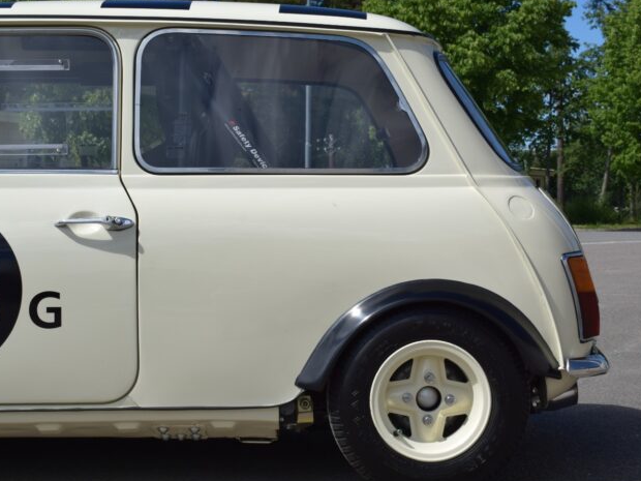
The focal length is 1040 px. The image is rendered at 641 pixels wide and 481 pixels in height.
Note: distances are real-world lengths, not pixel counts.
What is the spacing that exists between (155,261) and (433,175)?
1.15m

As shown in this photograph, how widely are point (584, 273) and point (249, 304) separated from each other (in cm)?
134

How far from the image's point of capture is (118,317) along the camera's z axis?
152 inches

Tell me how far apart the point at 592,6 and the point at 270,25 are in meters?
52.7

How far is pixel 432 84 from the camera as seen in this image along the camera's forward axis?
425cm

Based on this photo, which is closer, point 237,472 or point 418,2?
point 237,472

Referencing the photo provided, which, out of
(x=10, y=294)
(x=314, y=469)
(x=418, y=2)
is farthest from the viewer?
(x=418, y=2)

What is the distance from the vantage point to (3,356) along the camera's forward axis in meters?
3.83

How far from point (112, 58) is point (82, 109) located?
0.76ft

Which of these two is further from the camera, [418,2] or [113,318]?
[418,2]

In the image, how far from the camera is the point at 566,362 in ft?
13.3

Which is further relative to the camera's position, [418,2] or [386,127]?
[418,2]

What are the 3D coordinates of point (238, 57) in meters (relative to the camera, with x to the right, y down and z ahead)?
(-0.33, -0.73, 4.16)

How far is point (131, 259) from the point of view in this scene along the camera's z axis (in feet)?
12.7

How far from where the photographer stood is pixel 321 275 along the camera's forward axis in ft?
12.9

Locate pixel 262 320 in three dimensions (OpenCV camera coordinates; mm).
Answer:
(-220, 300, 3920)

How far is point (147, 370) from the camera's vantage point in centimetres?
389

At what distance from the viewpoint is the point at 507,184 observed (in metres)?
4.21

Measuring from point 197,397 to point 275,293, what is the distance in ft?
1.61

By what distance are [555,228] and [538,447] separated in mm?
1329

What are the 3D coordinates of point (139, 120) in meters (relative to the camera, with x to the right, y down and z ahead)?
(-0.71, -0.47, 4.05)

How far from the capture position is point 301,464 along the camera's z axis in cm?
461

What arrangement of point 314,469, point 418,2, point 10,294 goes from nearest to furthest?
point 10,294, point 314,469, point 418,2
